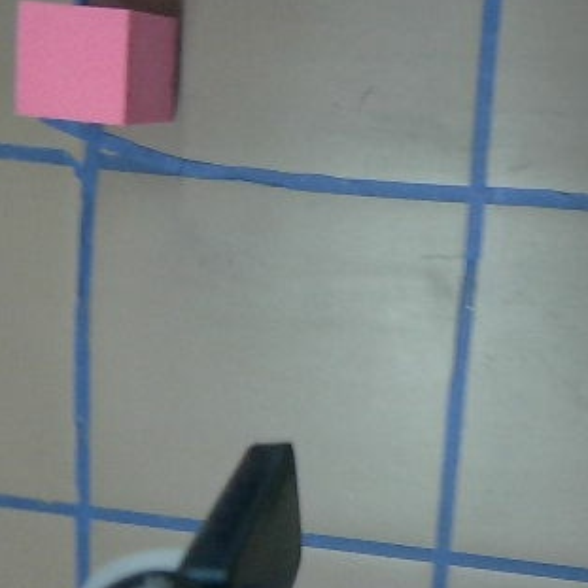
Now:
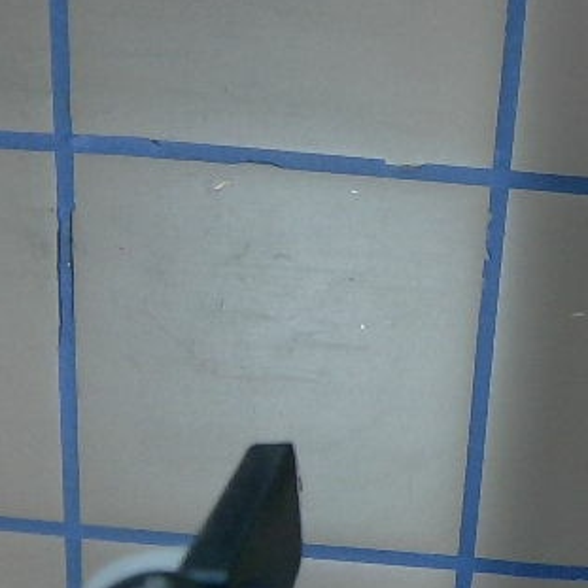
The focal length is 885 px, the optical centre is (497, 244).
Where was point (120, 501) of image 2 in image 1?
[494, 531]
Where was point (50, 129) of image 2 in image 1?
[466, 182]
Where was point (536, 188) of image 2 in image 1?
out of view
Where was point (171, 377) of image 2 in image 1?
[555, 415]
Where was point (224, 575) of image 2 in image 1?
on the gripper
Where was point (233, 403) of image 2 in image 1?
out of view
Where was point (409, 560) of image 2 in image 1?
out of view
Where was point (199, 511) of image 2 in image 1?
[569, 543]
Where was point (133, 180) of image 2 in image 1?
[538, 229]
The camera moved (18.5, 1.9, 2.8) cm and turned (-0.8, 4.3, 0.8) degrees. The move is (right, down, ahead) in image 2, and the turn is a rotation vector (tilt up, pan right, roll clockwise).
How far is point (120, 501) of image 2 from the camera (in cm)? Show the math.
Match in image 1: (494, 531)
Lens distortion: small
Without the rotation = (494, 531) rotated by (0.8, -4.3, -0.8) degrees = (432, 519)
Shift in x = 432 − 120 = 312 px
Pixels from centre = 432 − 497 = -65 px
Depth = (focal length × move right − pixels from centre × move ahead) ÷ shift = (885 × 18.5 − (-65) × 2.8) ÷ 312 = (16372.5 − (-182)) ÷ 312 = 16554.5 ÷ 312 = 53.1 cm
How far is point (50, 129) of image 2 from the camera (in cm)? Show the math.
Match in image 1: (466, 182)
Lens distortion: small
Without the rotation = (466, 182) rotated by (0.8, -4.3, -0.8) degrees = (398, 170)
Shift in x = 398 − 50 = 348 px
Pixels from centre = 398 − 497 = -99 px
Depth = (focal length × move right − pixels from centre × move ahead) ÷ shift = (885 × 18.5 − (-99) × 2.8) ÷ 348 = (16372.5 − (-277.2)) ÷ 348 = 16649.7 ÷ 348 = 47.8 cm
